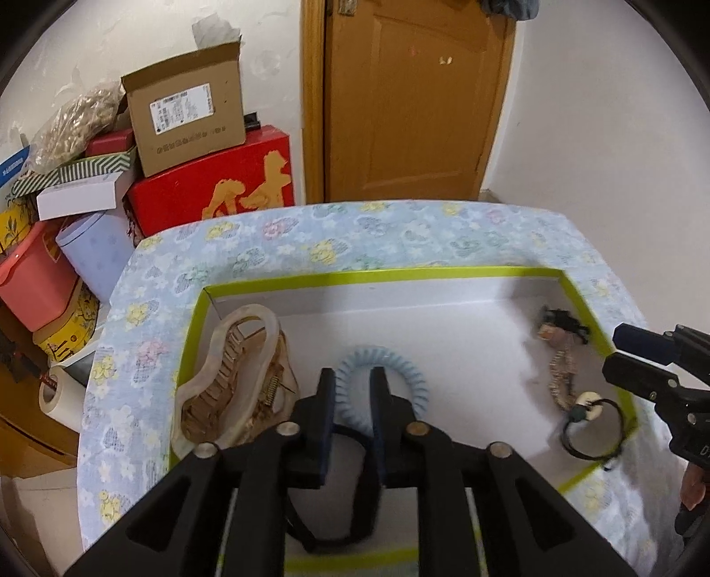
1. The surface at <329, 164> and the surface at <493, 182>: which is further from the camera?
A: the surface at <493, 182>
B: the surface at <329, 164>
A: the surface at <493, 182>
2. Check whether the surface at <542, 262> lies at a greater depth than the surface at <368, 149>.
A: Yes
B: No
B: No
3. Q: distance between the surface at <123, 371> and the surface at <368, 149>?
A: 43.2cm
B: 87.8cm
B: 87.8cm
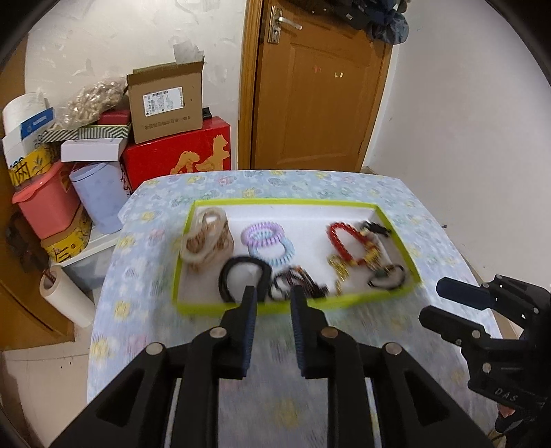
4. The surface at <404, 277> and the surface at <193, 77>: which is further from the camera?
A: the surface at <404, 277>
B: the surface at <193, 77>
B: the surface at <193, 77>
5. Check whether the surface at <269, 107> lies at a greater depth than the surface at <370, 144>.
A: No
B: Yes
A: No
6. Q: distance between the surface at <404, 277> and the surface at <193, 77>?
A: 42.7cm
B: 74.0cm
B: 74.0cm
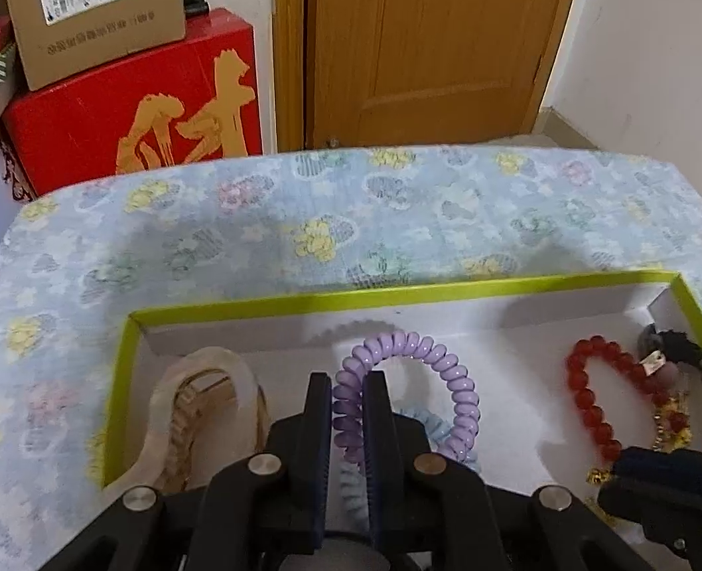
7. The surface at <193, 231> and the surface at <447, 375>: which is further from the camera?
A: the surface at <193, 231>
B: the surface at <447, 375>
A: the surface at <193, 231>
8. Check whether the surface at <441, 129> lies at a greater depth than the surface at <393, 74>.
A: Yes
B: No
A: Yes
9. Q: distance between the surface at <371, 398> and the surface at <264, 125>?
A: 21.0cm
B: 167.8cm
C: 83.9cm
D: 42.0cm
C: 83.9cm
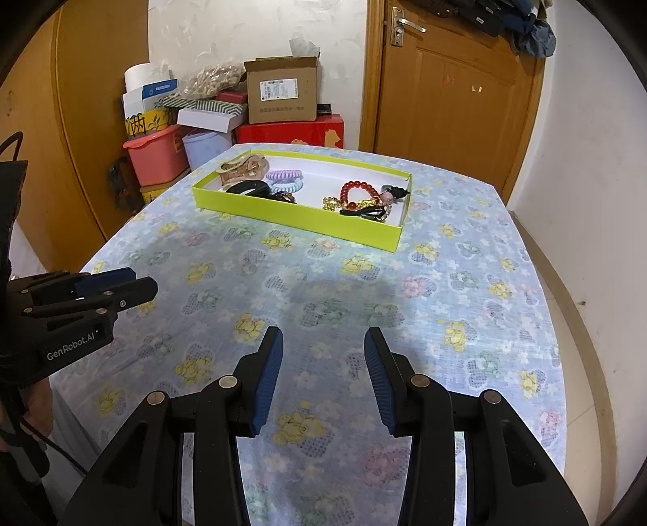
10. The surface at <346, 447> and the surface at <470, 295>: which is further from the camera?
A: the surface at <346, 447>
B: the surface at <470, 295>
B: the surface at <470, 295>
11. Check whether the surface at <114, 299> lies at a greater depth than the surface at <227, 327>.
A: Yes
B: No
B: No
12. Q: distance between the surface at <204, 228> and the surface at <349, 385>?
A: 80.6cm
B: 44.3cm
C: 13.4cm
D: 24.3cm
D: 24.3cm
